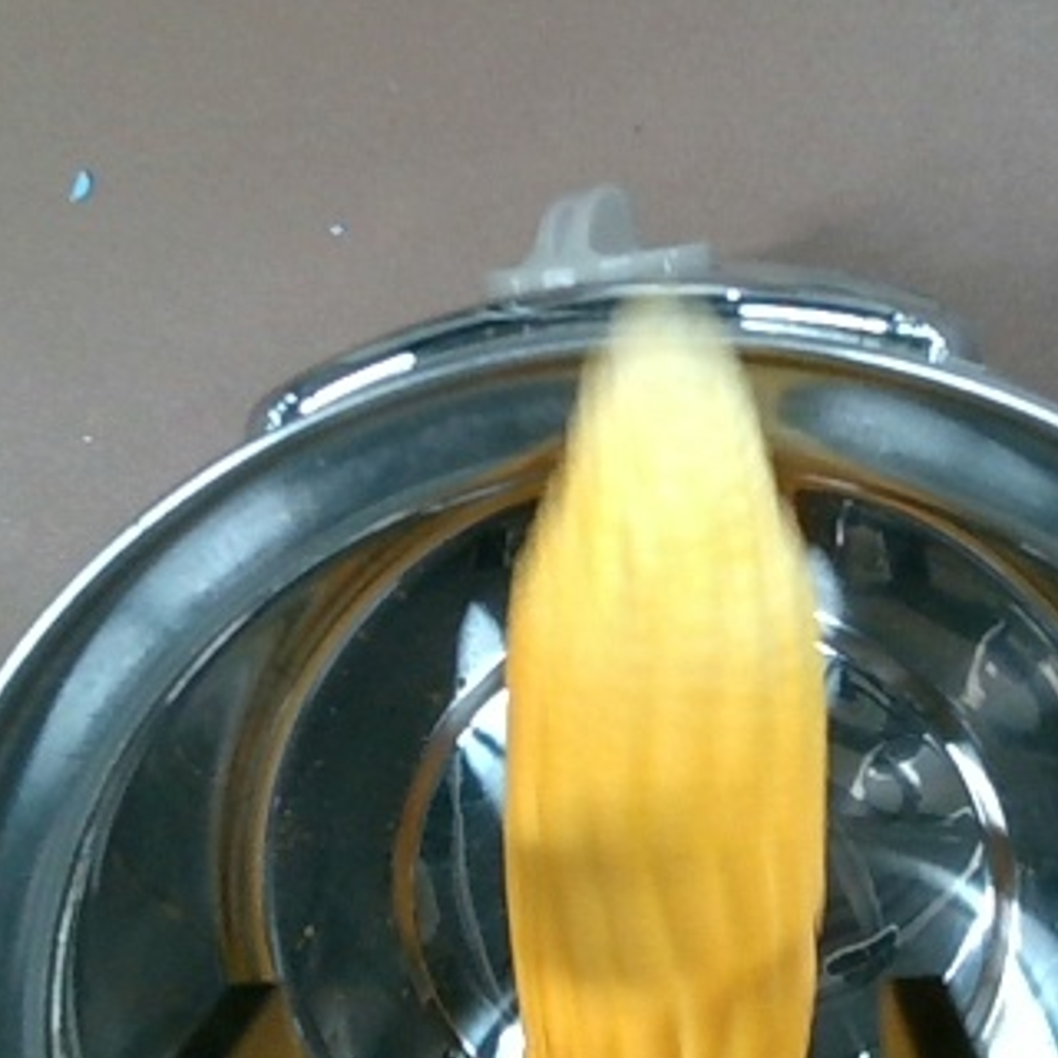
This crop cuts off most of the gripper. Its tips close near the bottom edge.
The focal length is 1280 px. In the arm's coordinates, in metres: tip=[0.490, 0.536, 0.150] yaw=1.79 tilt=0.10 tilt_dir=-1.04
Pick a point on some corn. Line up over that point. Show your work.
Corn: pixel (659, 811)
Spot straight below the gripper: (613, 948)
Error right in the image ≈ 0.008 m
Error up in the image ≈ 0.022 m
Image right, in the arm's axes = (cos(yaw), sin(yaw)) = (cos(1.79), sin(1.79)) = (-0.217, 0.976)
Image up, in the arm's axes = (-sin(yaw), cos(yaw)) = (-0.976, -0.217)
Move = error right × image right + error up × image up = 0.008 × (-0.217, 0.976) + 0.022 × (-0.976, -0.217) = (-0.023, 0.003) m
Goal = tip + move = (0.490, 0.536) + (-0.023, 0.003) = (0.467, 0.539) m
Distance to move = √((-0.023)² + 0.003²) = 0.023 m
Already lined up (within 0.02 m)? 0.023 ≥ 0.02, so no
